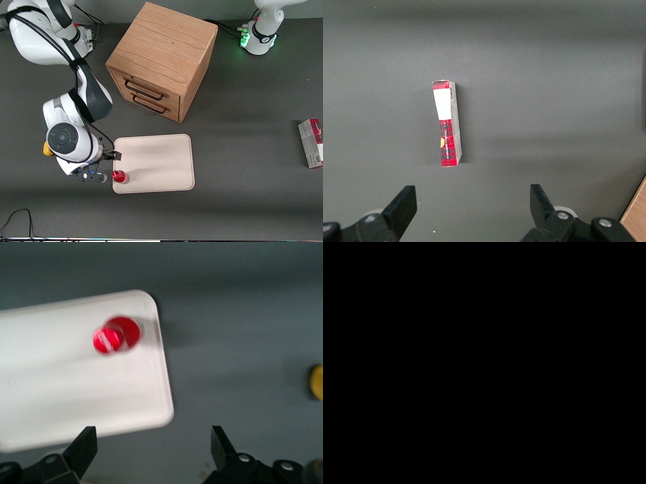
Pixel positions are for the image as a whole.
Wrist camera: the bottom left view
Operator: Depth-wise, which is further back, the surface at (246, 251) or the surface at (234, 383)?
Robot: the surface at (234, 383)
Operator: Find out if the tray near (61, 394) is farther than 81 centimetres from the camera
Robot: no
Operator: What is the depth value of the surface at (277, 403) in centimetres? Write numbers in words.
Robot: forty-two centimetres
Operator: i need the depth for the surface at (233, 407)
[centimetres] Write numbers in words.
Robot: forty-one centimetres
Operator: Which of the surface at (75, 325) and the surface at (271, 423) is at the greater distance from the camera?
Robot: the surface at (271, 423)
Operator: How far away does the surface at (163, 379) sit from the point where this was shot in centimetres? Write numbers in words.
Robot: thirty-nine centimetres
